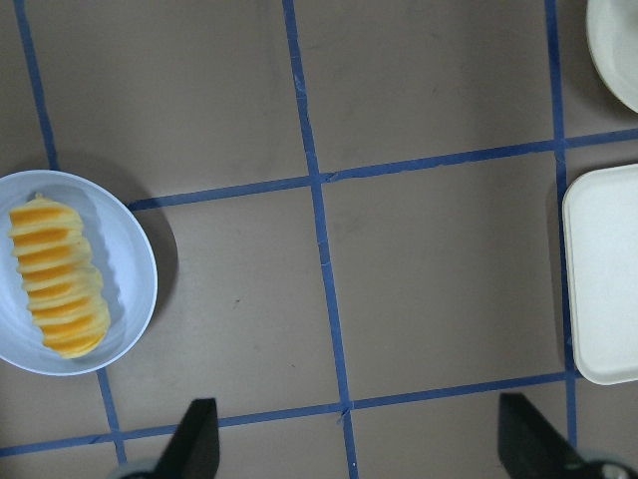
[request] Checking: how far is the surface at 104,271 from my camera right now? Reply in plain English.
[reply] From where the picture was taken, the surface at 104,271 is about 18.3 inches away.
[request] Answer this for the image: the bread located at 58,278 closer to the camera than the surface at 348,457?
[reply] yes
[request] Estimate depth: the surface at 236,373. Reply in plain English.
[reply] Looking through the camera, the surface at 236,373 is about 19.2 inches away.
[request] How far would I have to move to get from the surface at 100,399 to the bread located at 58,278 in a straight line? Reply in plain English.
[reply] The bread located at 58,278 lies at a distance from the surface at 100,399 of about 6.0 inches.
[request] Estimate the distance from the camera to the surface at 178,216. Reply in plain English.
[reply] Measured from the camera, the surface at 178,216 is 18.0 inches away.
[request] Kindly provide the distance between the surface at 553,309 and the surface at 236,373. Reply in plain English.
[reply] The actual distance between the surface at 553,309 and the surface at 236,373 is close to 13.2 inches.
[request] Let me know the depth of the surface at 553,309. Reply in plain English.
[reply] The surface at 553,309 sits 18.8 inches from the camera.
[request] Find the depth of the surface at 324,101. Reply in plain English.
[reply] From where the picture was taken, the surface at 324,101 is about 17.3 inches away.
